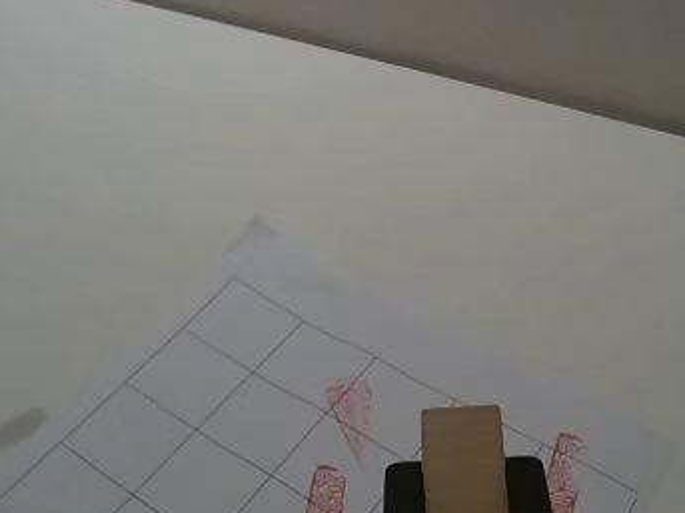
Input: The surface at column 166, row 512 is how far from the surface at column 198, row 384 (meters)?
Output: Roughly 0.054 meters
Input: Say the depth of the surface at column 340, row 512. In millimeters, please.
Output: Roughly 280 millimeters
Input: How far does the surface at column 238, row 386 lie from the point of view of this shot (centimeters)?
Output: Roughly 32.2 centimeters
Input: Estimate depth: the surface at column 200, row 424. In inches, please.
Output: Roughly 12.3 inches
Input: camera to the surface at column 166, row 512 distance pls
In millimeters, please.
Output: Roughly 289 millimeters
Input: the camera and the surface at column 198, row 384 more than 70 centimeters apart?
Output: No
